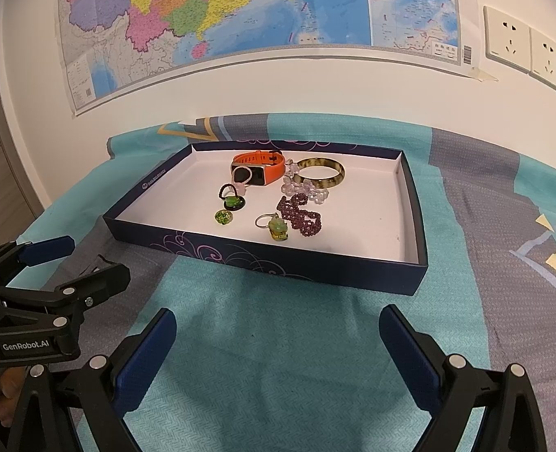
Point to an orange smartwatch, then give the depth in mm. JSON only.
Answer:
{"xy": [259, 168], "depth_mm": 267}

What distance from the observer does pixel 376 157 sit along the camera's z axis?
27.9cm

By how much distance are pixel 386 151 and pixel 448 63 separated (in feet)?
0.604

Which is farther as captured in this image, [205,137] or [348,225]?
[205,137]

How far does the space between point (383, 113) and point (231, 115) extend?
0.248 m

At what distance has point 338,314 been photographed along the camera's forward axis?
0.493ft

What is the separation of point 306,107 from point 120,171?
1.174ft

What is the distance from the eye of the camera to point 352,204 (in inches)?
9.38

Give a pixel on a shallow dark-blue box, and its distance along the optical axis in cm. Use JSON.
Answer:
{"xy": [275, 262], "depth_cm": 17.1}

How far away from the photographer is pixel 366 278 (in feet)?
0.504

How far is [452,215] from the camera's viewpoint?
21.1 centimetres

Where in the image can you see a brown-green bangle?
(321, 172)

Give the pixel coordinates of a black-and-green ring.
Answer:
(231, 199)

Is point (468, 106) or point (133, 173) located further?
point (133, 173)

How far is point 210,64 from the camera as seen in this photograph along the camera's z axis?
1.157 feet

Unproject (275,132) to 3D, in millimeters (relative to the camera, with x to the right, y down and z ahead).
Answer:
(-4, -148, 378)

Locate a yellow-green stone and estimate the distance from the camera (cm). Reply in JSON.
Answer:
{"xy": [275, 225], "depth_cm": 21.0}

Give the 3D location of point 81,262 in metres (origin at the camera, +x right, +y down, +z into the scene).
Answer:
(-0.219, 0.037, 0.213)

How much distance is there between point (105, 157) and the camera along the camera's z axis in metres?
0.576

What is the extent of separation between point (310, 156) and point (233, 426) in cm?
29.0

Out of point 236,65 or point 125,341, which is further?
point 236,65

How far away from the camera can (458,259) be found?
0.169m

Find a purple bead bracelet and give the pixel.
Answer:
[302,215]
